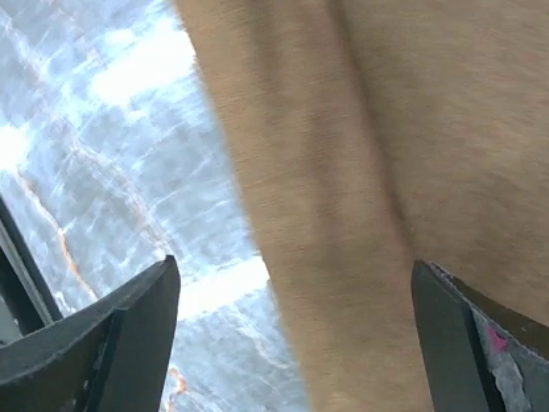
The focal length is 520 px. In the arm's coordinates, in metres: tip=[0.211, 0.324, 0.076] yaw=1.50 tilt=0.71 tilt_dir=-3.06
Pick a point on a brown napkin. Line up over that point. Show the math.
Brown napkin: pixel (545, 140)
Spot straight below the gripper: (311, 238)
Error right in the picture ≈ 0.086 m
Error up in the picture ≈ 0.035 m
Picture right, in the arm's axes = (cos(yaw), sin(yaw)) = (cos(1.50), sin(1.50)) = (0.071, 0.997)
Picture up, in the arm's axes = (-sin(yaw), cos(yaw)) = (-0.997, 0.071)
Move = error right × picture right + error up × picture up = 0.086 × (0.071, 0.997) + 0.035 × (-0.997, 0.071) = (-0.029, 0.088) m
Goal = tip + move = (0.211, 0.324) + (-0.029, 0.088) = (0.182, 0.412) m
Length of the move = √((-0.029)² + 0.088²) = 0.093 m
Lined up to begin with (within 0.02 m)? 0.093 ≥ 0.02, so no
